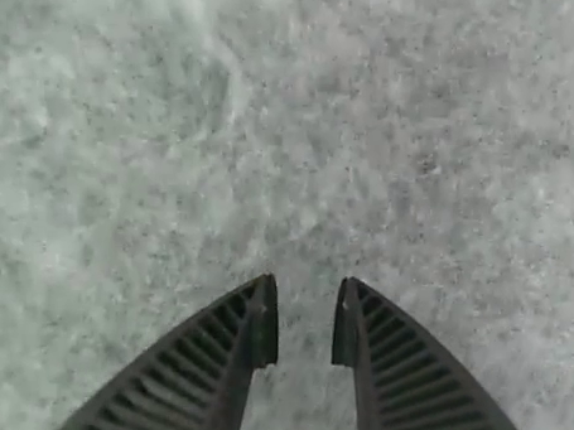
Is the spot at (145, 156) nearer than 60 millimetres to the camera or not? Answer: no
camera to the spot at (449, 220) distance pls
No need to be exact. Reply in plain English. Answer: Roughly 142 millimetres.
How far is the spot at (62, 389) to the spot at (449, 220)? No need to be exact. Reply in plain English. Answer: About 98 millimetres apart.
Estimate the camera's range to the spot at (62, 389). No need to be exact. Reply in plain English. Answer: Approximately 130 millimetres.
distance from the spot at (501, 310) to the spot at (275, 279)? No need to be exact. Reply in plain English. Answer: It comes to 58 millimetres.
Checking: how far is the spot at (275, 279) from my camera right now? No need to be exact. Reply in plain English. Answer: 133 millimetres.
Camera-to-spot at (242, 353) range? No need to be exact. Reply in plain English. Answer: The spot at (242, 353) sits about 108 millimetres away.
